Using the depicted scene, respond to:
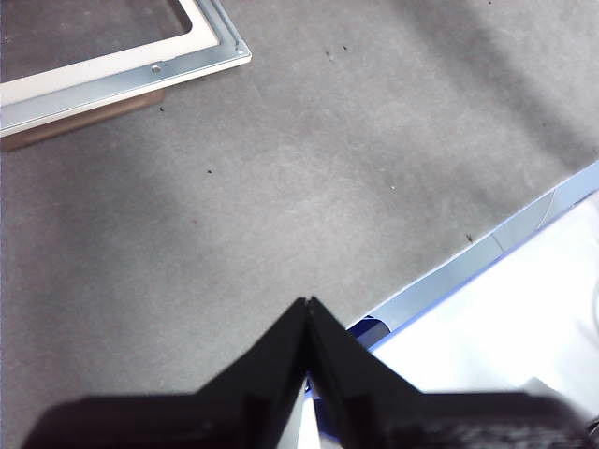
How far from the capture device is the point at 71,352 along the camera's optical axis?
310mm

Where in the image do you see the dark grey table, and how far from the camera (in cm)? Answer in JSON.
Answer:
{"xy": [309, 178], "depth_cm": 41.2}

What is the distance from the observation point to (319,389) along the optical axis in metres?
0.102

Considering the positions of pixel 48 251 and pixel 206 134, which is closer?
pixel 48 251

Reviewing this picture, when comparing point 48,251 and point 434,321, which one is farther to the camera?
point 434,321

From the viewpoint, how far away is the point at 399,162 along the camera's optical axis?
1.472ft

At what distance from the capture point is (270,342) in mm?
99

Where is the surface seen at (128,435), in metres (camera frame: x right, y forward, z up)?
(-0.022, 0.052, -0.026)

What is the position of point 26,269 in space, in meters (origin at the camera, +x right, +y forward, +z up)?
(-0.209, 0.318, -0.033)

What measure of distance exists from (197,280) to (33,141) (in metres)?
0.174

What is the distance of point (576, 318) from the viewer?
0.455 meters

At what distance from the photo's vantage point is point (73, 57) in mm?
375

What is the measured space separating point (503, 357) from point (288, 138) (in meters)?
0.299

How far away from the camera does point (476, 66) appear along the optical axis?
52.7cm

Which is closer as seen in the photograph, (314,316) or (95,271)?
(314,316)

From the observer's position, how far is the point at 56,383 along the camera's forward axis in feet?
0.990

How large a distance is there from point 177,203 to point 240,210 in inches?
2.12

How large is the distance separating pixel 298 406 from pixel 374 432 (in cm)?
6.0
